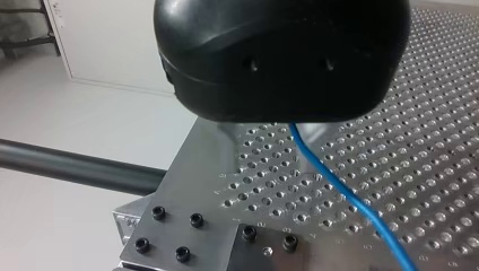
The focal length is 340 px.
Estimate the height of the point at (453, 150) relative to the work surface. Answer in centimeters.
approx. 0.0 cm
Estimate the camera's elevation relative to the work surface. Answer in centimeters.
approx. 22.0 cm
